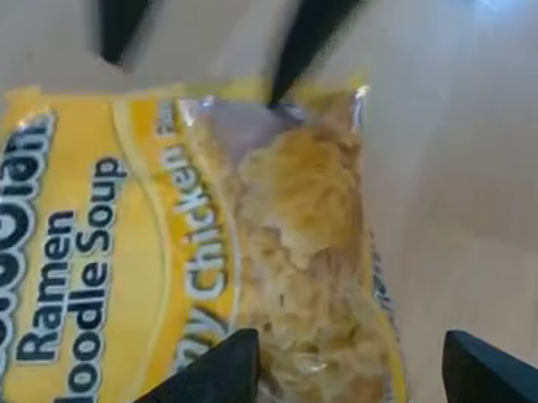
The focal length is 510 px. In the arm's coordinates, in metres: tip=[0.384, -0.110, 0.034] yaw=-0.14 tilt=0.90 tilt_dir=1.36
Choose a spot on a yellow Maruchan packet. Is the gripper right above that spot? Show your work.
Yellow Maruchan packet: pixel (178, 232)
Spot straight below the gripper: (340, 367)
Error right in the picture ≈ -0.042 m
Error up in the picture ≈ 0.036 m
Picture right, in the arm's axes = (cos(yaw), sin(yaw)) = (cos(-0.14), sin(-0.14)) = (0.990, -0.140)
Picture up, in the arm's axes = (-sin(yaw), cos(yaw)) = (0.140, 0.990)
Move = error right × picture right + error up × picture up = -0.042 × (0.990, -0.140) + 0.036 × (0.140, 0.990) = (-0.037, 0.042) m
New position = tip + move = (0.384, -0.110) + (-0.037, 0.042) = (0.347, -0.068) m
Length of the move = √((-0.037)² + 0.042²) = 0.056 m
Lined up (within 0.02 m)? 0.056 ≥ 0.02, so no
